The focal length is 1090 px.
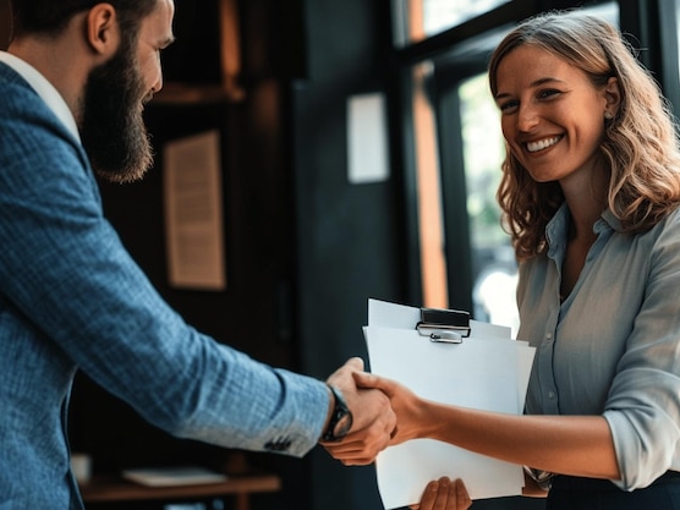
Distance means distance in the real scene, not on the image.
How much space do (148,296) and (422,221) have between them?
2.46 meters

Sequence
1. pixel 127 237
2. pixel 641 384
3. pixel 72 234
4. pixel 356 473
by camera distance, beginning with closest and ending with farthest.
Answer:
pixel 72 234, pixel 641 384, pixel 356 473, pixel 127 237

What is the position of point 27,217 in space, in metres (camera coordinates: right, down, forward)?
(-0.40, -0.05, 1.41)

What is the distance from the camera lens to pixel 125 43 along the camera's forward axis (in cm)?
168

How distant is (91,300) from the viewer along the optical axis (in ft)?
4.71

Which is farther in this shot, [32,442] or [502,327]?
[502,327]

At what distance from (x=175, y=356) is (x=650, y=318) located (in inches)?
29.6

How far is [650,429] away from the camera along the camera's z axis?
1672 millimetres

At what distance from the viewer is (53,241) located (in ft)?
4.64

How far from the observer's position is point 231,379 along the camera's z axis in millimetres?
1527

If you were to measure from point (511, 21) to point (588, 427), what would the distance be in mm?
1718

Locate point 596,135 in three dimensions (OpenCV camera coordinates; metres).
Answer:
(0.45, -0.21, 1.94)

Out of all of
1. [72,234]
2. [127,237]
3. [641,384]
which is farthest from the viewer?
[127,237]

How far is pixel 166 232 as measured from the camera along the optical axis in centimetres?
470

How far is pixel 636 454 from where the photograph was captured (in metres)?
1.68

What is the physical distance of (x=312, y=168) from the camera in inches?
152

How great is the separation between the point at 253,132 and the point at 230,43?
0.38 m

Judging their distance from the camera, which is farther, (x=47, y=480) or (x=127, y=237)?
(x=127, y=237)

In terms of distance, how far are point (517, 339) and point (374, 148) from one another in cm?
199

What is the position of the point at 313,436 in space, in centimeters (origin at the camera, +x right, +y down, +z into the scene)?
(-4, 27, 161)

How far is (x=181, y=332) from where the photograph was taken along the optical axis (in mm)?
1520

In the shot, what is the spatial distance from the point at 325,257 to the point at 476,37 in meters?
0.97

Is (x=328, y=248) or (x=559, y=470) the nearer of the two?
(x=559, y=470)
